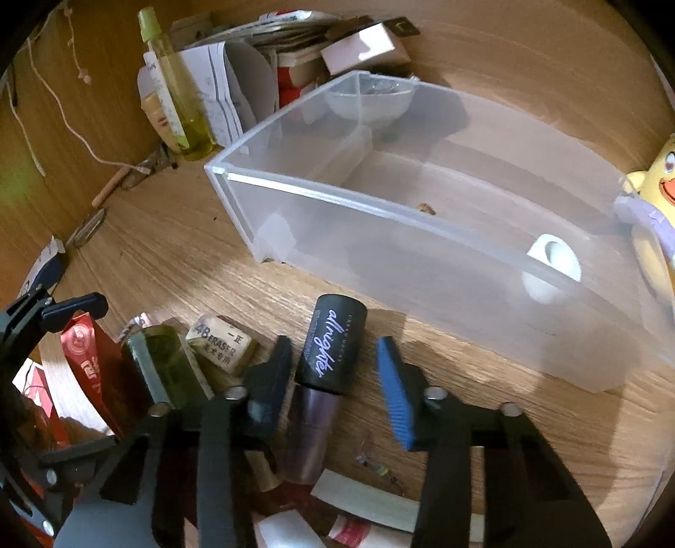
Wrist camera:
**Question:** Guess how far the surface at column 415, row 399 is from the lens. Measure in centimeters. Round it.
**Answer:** 7 cm or so.

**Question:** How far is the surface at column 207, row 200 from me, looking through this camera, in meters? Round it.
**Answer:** 0.21 m.

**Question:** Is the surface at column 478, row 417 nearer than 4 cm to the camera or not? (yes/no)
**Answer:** no

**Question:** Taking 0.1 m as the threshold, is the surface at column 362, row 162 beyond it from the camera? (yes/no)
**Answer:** yes

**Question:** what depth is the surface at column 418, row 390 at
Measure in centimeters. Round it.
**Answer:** About 8 cm from the camera.

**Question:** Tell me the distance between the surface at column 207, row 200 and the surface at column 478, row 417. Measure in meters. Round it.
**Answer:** 0.25 m or so.

